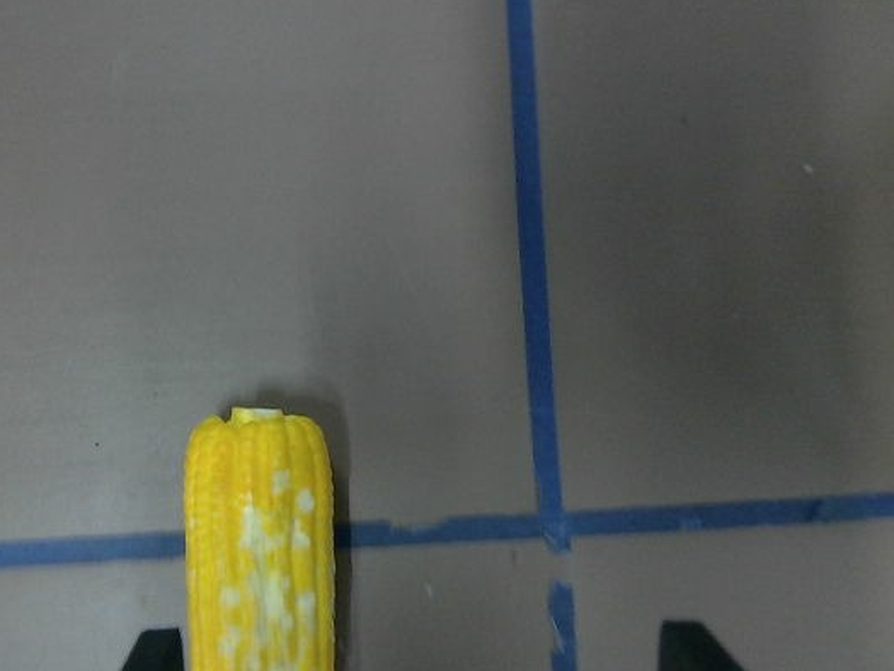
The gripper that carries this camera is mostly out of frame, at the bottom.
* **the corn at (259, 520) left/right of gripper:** left
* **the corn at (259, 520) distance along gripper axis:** 9.4 cm
